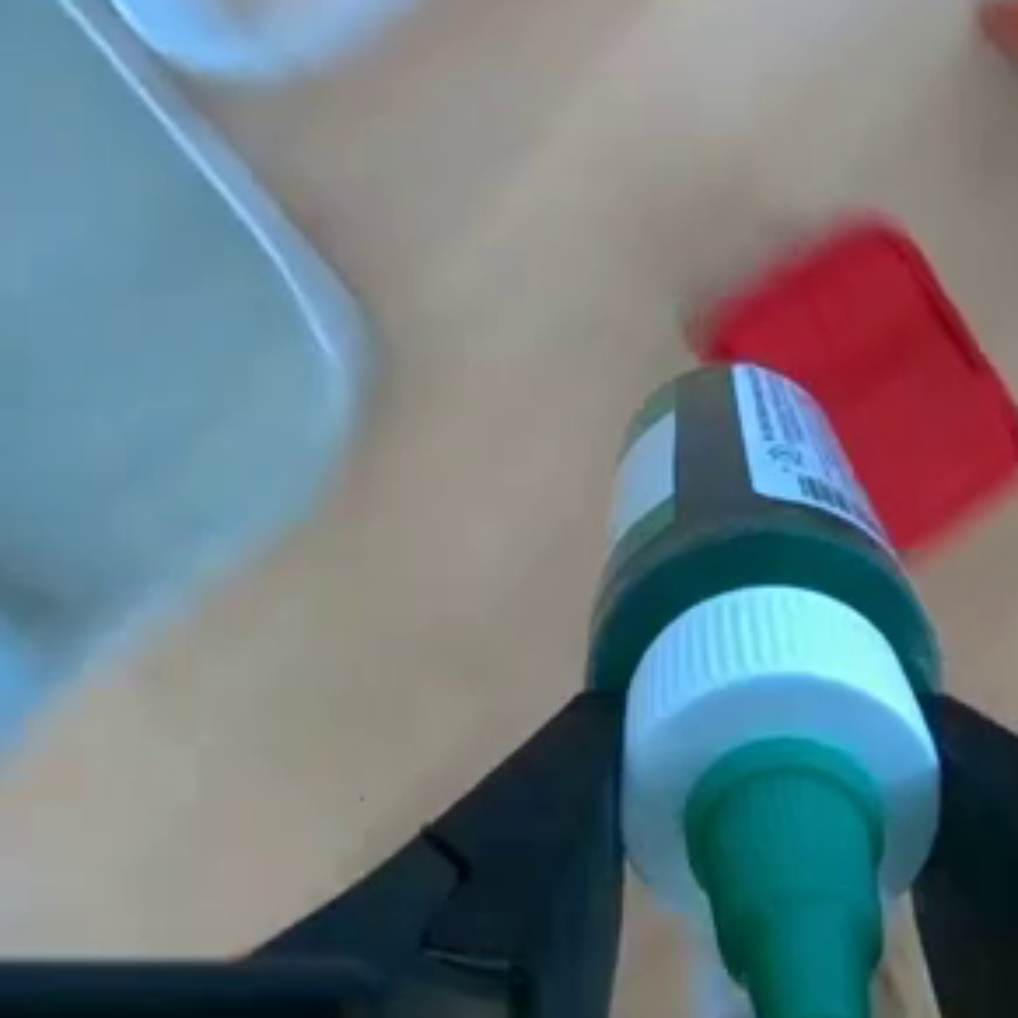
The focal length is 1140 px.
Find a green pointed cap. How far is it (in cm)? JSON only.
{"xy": [788, 809], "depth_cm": 8.1}
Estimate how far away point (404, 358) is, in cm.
30.3
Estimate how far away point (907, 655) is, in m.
0.101
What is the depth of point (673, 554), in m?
0.102
